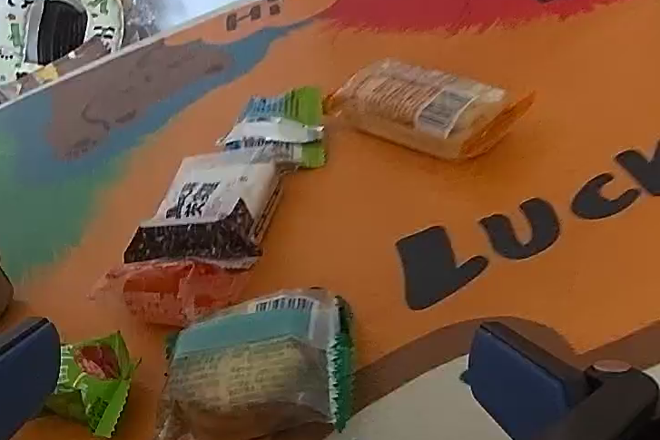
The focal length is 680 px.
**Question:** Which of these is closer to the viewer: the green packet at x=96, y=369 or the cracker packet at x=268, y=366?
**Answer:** The cracker packet.

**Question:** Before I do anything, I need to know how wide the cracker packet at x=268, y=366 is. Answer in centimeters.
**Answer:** 6.4 centimeters.

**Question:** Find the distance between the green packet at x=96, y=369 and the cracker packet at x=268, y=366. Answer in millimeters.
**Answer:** 76 millimeters.

